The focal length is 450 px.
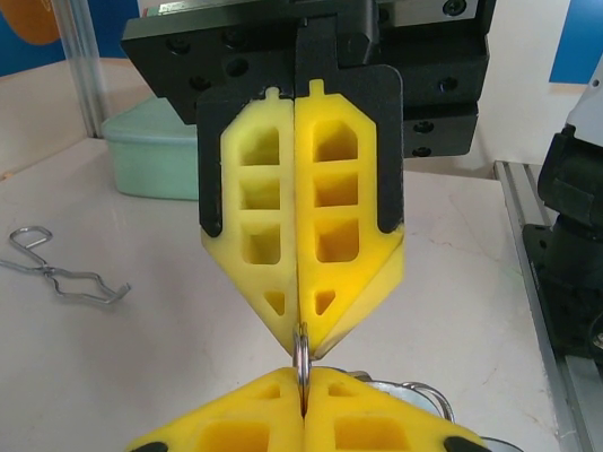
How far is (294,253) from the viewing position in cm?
10.5

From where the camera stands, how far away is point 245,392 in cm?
8.0

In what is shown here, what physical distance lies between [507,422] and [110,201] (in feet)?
1.69

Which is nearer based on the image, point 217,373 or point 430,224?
point 217,373

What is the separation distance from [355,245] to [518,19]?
642mm

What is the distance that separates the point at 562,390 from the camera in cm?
32.6

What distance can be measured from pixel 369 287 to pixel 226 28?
77 millimetres

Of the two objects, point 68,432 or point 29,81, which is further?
point 29,81

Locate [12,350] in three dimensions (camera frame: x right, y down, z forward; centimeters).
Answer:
(-23.7, 10.3, 35.9)

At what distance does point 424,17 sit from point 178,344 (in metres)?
0.32

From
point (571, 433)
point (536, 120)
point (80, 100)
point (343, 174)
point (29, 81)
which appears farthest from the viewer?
point (80, 100)

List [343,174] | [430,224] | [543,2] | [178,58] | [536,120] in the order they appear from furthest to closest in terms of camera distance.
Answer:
[536,120] > [543,2] > [430,224] > [178,58] > [343,174]

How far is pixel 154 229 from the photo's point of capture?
52.5 centimetres

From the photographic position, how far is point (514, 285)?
431mm

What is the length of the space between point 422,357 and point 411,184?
322 millimetres

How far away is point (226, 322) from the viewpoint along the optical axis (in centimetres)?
38.9

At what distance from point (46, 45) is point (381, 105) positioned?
82.6 cm

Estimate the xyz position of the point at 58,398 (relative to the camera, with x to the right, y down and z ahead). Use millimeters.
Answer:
(-178, 126, 320)

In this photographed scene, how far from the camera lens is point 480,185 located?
62.3 cm

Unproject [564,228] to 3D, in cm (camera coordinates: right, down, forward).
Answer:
(23.5, 0.3, 39.5)

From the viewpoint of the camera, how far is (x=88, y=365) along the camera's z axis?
13.64 inches

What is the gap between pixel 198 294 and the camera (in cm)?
42.1

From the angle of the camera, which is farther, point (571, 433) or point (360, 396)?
point (571, 433)
